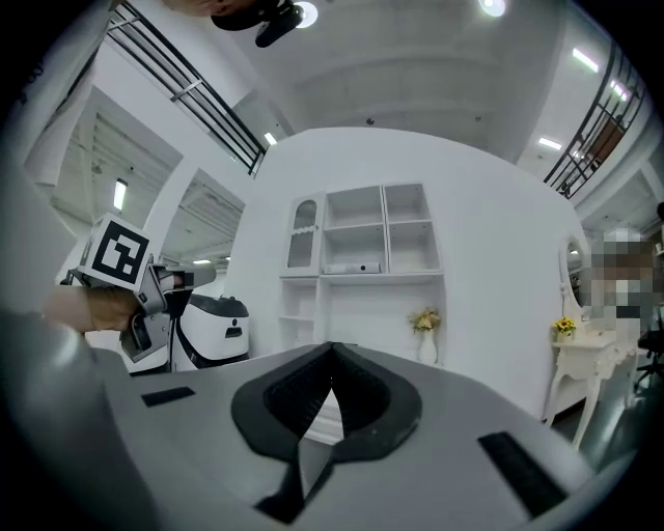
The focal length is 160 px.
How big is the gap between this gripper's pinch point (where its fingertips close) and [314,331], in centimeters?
81.8

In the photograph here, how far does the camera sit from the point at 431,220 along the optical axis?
809 millimetres

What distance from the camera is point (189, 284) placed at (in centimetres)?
17.1

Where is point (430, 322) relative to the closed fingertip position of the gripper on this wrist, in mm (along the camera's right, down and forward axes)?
(543, 258, 651)

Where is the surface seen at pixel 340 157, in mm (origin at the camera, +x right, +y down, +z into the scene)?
(91, -1222, 1553)

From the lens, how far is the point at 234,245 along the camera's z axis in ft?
5.58

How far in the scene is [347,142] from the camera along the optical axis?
5.312ft

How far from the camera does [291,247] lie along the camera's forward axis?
1056mm

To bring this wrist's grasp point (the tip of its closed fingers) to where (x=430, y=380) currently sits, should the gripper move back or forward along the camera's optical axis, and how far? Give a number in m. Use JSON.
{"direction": "back", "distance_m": 0.051}

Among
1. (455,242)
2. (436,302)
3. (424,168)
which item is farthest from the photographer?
(424,168)

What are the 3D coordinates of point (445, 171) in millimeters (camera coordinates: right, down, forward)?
(1012, -846, 1102)

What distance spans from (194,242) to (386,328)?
16.673ft

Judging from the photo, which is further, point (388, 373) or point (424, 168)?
point (424, 168)

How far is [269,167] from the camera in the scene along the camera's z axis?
6.540 ft

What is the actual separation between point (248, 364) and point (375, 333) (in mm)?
986

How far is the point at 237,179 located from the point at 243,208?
1.367ft

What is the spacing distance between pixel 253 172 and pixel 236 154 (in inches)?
16.21

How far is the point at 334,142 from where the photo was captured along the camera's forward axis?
5.554ft

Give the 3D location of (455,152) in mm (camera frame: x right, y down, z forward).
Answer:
(1233, -1131, 1122)

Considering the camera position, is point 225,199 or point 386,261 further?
point 225,199

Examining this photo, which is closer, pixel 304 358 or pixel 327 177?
pixel 304 358

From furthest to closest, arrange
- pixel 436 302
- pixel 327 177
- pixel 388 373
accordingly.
pixel 327 177 → pixel 436 302 → pixel 388 373

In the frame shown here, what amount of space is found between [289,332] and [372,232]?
2.914 ft

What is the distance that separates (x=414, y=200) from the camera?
3.436ft

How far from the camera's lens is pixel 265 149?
2325 mm

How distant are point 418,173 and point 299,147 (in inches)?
66.55

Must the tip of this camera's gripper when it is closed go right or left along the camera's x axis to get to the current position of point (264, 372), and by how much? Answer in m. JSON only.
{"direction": "left", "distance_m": 0.026}
